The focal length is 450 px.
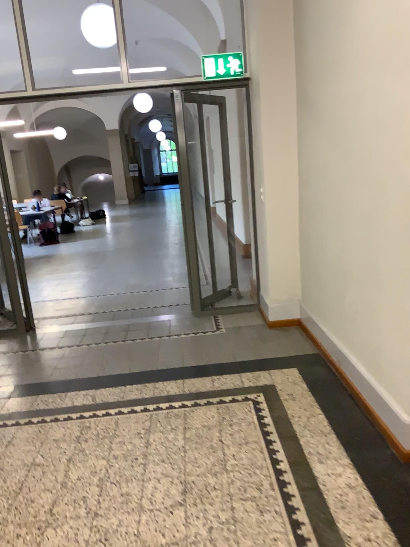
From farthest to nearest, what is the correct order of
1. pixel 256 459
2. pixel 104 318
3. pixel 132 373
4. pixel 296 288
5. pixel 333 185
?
1. pixel 104 318
2. pixel 296 288
3. pixel 132 373
4. pixel 333 185
5. pixel 256 459

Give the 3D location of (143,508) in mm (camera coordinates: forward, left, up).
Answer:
(2004, 269, -1064)

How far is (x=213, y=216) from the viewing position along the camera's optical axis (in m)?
4.36

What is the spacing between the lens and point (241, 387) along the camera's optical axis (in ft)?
9.86

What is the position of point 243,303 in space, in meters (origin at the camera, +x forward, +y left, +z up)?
(4.60, -0.40, -0.36)

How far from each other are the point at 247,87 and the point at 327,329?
2.25 meters

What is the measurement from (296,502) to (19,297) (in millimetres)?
3364

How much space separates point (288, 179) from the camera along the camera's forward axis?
3.78 meters

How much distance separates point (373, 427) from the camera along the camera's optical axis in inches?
95.2

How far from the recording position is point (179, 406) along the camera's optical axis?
2.82 meters

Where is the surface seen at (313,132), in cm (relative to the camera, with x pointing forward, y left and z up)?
(321, -78, 95)

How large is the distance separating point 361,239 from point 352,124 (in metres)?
0.63

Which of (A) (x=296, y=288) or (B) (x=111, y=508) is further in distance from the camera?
(A) (x=296, y=288)

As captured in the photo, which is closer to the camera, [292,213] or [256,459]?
[256,459]

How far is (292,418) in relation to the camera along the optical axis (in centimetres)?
258

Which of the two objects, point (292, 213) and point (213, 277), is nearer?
point (292, 213)

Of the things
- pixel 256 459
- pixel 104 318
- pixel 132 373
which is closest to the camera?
pixel 256 459

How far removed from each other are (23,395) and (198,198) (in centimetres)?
227

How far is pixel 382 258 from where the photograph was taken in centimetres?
229

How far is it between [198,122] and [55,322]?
7.83ft

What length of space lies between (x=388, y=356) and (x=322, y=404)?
577mm

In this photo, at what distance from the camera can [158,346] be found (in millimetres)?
3803

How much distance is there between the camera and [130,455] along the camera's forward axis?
2.38 m
